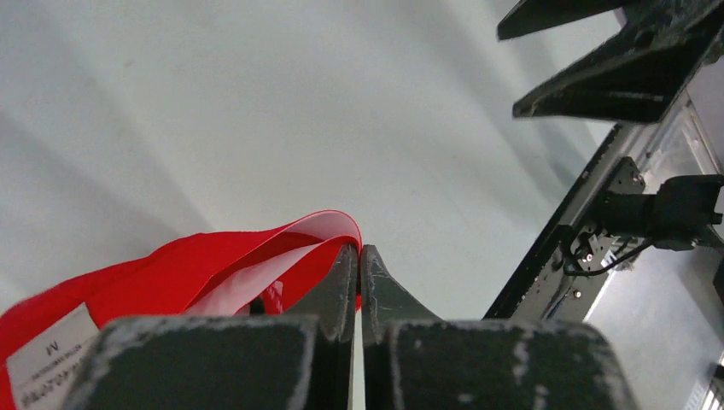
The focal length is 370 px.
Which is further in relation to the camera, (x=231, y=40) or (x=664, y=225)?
(x=664, y=225)

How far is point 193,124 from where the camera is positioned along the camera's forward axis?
12.75 inches

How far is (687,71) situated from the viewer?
0.18 meters

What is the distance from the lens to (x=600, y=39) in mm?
558

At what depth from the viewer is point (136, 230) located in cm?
30.6

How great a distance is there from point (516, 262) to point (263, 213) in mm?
339

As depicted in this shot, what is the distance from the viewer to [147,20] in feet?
1.01

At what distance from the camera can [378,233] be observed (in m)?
0.40

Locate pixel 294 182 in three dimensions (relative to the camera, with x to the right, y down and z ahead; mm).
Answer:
(-70, -23, 363)

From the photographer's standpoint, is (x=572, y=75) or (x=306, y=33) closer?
(x=572, y=75)

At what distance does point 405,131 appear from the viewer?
1.364ft

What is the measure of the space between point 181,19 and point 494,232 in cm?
41.3

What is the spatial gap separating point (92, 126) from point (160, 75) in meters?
0.07

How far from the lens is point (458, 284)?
1.475 ft

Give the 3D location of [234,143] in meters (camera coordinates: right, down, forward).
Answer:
(-0.121, -0.057, 0.339)

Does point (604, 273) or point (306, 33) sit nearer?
point (306, 33)

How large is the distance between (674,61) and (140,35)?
1.223ft

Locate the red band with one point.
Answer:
(222, 260)
